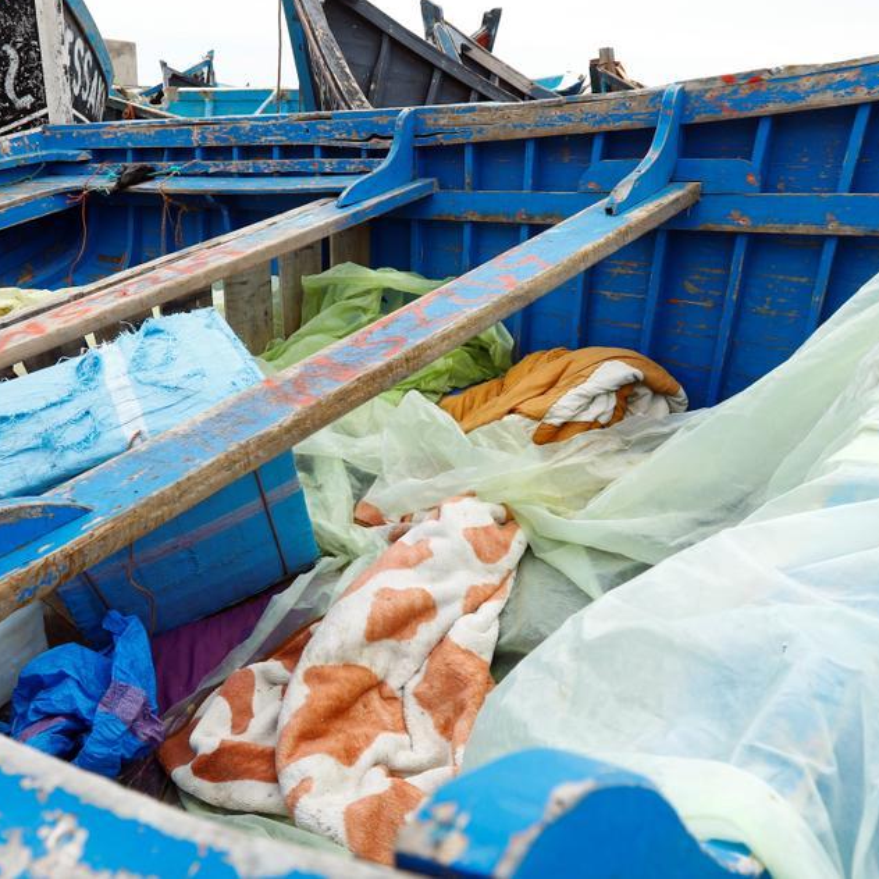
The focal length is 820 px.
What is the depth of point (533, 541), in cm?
180.3
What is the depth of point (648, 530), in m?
1.56
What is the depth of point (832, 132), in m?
2.29
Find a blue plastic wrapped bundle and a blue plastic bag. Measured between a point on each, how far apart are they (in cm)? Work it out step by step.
Blue plastic wrapped bundle: pixel (102, 399), depth ~ 156.6 cm
Blue plastic bag: pixel (92, 701), depth ~ 153.4 cm
Difference across the image ~ 56.3 cm
Depth difference = 156.6 - 153.4 = 3.2 cm
Straight-line distance = sqrt(difference across the image**2 + depth difference**2) = sqrt(56.3**2 + 3.2**2) = 56.4 cm
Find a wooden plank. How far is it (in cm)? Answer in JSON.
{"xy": [260, 424], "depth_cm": 128.8}
